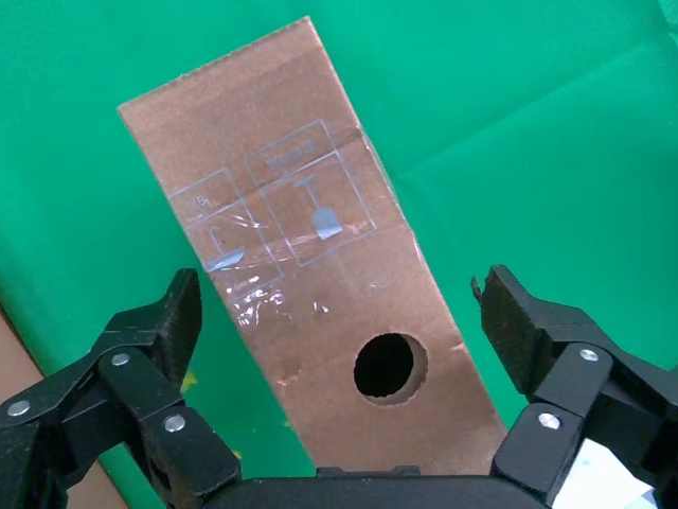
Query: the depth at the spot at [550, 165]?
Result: The depth is 36 cm.
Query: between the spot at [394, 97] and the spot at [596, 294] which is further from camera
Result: The spot at [596, 294] sits farther back.
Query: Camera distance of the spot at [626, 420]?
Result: 10 cm, roughly.
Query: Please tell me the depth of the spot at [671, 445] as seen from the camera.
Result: Depth: 10 cm.
